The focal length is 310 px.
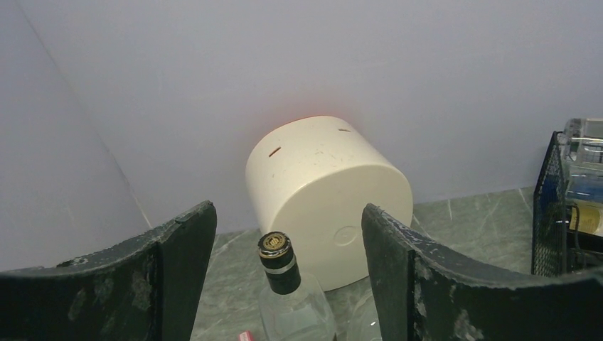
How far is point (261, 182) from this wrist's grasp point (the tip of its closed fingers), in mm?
309

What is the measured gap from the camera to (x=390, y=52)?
50.5 cm

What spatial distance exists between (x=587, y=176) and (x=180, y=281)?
0.595 metres

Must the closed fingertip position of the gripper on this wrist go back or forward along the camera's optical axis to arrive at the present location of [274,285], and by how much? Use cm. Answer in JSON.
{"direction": "forward", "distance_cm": 12.0}

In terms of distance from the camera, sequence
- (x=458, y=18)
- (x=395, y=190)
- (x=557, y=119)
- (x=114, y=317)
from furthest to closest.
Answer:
(x=557, y=119) → (x=458, y=18) → (x=395, y=190) → (x=114, y=317)

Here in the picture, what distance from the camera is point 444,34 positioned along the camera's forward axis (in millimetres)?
492

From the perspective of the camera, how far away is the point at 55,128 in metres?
0.480

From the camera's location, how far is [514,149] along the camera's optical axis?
1.982 feet

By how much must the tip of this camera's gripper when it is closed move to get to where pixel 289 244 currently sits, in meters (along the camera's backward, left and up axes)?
(-0.105, 0.003, -0.042)

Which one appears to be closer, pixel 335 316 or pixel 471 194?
pixel 335 316

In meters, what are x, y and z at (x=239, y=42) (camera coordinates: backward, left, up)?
(-0.493, 0.099, 0.209)

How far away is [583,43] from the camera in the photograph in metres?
0.503

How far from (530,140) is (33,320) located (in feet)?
2.428

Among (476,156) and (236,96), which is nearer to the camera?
(236,96)

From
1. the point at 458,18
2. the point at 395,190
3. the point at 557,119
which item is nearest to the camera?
the point at 395,190

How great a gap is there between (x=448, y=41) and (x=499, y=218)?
350 millimetres

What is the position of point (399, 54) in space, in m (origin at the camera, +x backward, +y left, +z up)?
(-0.507, -0.165, 0.196)

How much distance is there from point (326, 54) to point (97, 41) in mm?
369

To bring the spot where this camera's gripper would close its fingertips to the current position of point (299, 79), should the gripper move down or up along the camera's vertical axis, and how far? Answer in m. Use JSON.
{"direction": "up", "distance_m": 0.177}

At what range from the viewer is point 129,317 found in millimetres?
73

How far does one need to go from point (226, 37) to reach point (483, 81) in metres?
0.445

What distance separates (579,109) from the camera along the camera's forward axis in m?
0.563

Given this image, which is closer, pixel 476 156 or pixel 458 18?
pixel 458 18

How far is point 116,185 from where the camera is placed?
0.602 m

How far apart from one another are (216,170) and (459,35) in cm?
49.5

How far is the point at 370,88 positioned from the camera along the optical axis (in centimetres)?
53.6

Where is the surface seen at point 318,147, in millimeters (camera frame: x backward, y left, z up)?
(-430, -25, 35)
